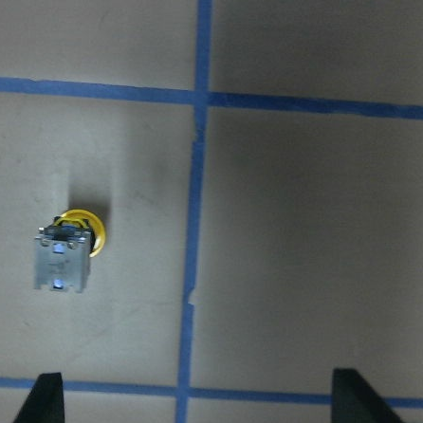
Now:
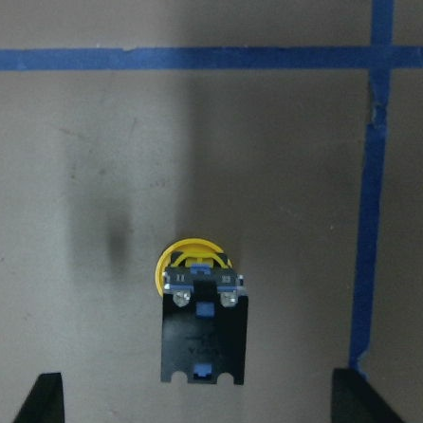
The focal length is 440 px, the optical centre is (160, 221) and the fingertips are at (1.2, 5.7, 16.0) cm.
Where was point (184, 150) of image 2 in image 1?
[72, 150]
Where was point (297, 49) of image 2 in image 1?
[147, 89]
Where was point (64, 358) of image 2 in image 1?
out of view
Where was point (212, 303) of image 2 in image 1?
[64, 246]
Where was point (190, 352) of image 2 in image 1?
[50, 273]
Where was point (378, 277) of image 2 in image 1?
[201, 241]
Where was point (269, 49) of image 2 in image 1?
[129, 87]
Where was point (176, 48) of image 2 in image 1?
[68, 82]
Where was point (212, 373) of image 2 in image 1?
[64, 285]
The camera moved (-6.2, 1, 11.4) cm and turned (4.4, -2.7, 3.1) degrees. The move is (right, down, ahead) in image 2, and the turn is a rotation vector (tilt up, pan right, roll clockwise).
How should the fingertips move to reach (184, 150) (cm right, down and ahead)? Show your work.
Match in image 1: (72, 150)
Lens distortion: small
With the camera's turn undone = (72, 150) rotated by (-4.4, 2.7, -3.1) degrees = (91, 189)
Shift in x = 91 - 184 = -93 px
Pixels from centre = 91 - 160 = -69 px
Depth = (focal length × move right - pixels from centre × move ahead) / shift = (440 × (-6.2) - (-69) × 11.4) / (-93) = (-2728 - (-786.6)) / (-93) = -1941.4 / (-93) = 20.9 cm
Right of the camera = (x - centre x) × depth / focal length = (184 - 160) × 20.9 / 440 = 1.1 cm
Down from the camera = (y - centre y) × depth / focal length = (150 - 221) × 20.9 / 440 = -3.4 cm
Offset = (right, down, depth) - fingertips = (1.1, -3.4, 20.9) - (1.2, 5.7, 16.0) = (-0.1, -9.1, 4.9) cm
Between the fingers? no
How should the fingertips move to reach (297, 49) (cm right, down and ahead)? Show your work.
Match in image 1: (147, 89)
Lens distortion: small
With the camera's turn undone = (147, 89) rotated by (-4.4, 2.7, -3.1) degrees = (162, 125)
Shift in x = 162 - 297 = -135 px
Pixels from centre = 162 - 160 = 2 px
Depth = (focal length × move right - pixels from centre × move ahead) / shift = (440 × (-6.2) - 2 × 11.4) / (-135) = (-2728 - 22.8) / (-135) = -2750.8 / (-135) = 20.4 cm
Right of the camera = (x - centre x) × depth / focal length = (297 - 160) × 20.4 / 440 = 6.4 cm
Down from the camera = (y - centre y) × depth / focal length = (49 - 221) × 20.4 / 440 = -8.0 cm
Offset = (right, down, depth) - fingertips = (6.4, -8.0, 20.4) - (1.2, 5.7, 16.0) = (5.2, -13.7, 4.4) cm
Between the fingers? no
